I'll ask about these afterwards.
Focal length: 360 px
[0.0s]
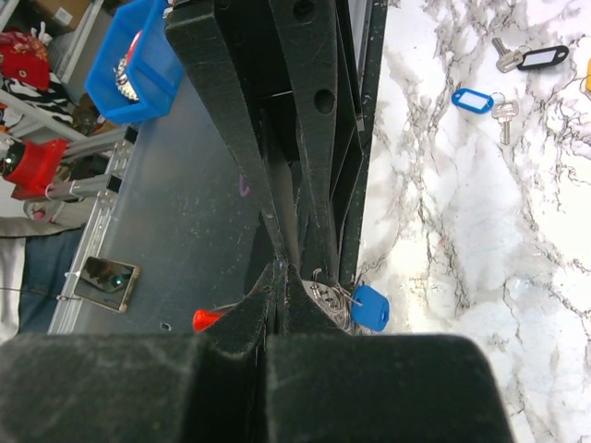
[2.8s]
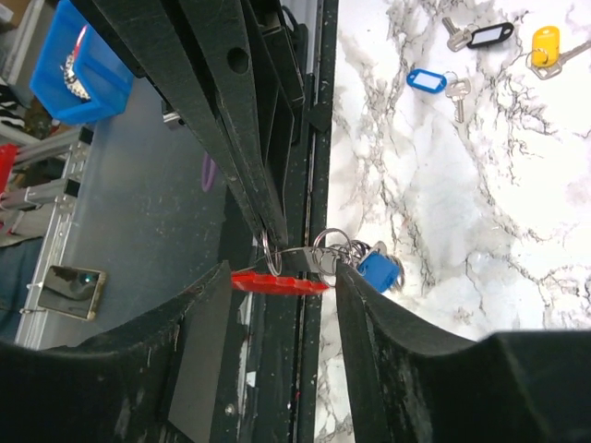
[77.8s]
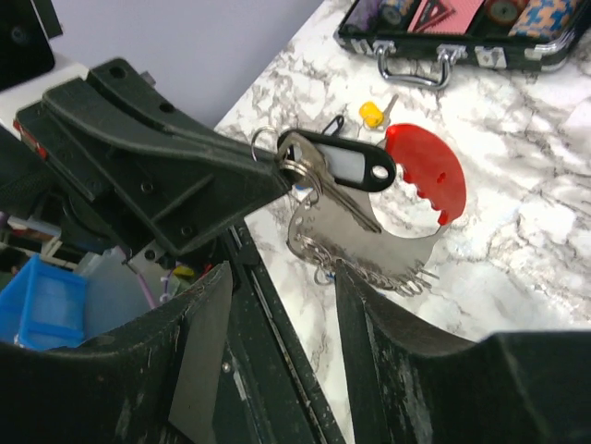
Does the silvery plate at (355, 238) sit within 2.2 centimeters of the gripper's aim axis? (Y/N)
N
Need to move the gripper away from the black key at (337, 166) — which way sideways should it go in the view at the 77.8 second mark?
left
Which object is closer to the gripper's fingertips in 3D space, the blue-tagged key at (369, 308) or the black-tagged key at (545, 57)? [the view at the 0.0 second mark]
the blue-tagged key
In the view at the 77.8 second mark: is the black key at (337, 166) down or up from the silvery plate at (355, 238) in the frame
up
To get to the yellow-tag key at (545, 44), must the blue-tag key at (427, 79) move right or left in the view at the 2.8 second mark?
right
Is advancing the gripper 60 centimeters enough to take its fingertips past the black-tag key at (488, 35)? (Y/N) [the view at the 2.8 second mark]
Y
